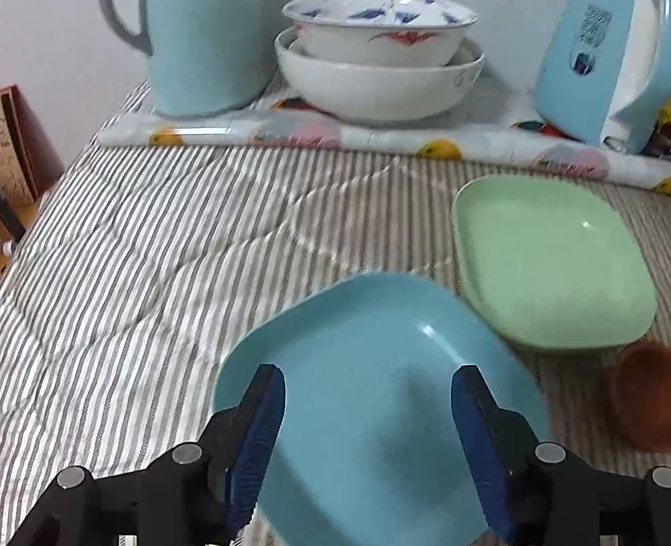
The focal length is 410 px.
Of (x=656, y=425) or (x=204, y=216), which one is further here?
(x=204, y=216)

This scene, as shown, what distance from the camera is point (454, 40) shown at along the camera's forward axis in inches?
11.45

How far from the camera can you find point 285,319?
8.15 inches

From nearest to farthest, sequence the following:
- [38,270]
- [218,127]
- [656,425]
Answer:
[656,425] → [38,270] → [218,127]

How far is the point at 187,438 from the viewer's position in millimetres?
201

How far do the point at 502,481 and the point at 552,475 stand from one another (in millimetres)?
10

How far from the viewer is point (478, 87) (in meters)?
0.427

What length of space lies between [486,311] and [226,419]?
193 mm

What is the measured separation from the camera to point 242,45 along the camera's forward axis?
34.7 cm

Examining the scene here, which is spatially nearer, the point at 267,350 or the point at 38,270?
the point at 267,350

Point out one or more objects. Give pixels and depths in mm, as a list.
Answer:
- blue kettle (615,55): 270 mm
- green square plate (552,265): 266 mm
- blue square plate (375,428): 196 mm
- blue jug (202,8): 298 mm

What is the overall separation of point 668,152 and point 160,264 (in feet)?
1.672

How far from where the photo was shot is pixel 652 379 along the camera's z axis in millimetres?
191

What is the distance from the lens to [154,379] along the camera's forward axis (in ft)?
0.724

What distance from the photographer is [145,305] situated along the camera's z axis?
0.832 feet

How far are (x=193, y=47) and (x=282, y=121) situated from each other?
117mm

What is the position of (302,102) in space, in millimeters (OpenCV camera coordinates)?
(-36, -174, 393)

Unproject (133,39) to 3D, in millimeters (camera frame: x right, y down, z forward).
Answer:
(-196, -218, 308)
